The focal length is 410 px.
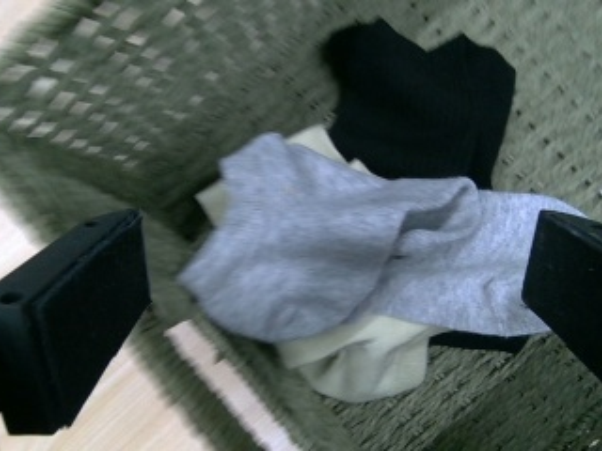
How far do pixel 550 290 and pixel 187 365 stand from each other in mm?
102

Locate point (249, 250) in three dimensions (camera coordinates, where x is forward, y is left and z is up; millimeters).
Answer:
(159, 20, -10)

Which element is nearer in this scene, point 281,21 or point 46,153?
point 46,153

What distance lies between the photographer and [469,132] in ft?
0.62

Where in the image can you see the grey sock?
(335, 235)

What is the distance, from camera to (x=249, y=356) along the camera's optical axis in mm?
170

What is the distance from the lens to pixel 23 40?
0.403 feet

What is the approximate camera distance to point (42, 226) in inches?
4.72

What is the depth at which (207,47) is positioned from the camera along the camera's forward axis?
0.598 feet

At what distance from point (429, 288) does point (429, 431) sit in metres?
0.09

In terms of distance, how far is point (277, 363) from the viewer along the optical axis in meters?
0.19

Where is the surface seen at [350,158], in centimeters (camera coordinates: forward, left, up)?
(20.0, -2.4, 3.3)

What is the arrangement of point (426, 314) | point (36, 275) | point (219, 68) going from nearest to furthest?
point (36, 275)
point (426, 314)
point (219, 68)

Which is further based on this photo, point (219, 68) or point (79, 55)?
point (219, 68)

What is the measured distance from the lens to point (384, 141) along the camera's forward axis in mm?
198

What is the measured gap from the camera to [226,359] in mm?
155

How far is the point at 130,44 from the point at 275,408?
0.15 m

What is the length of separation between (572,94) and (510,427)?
0.592ft
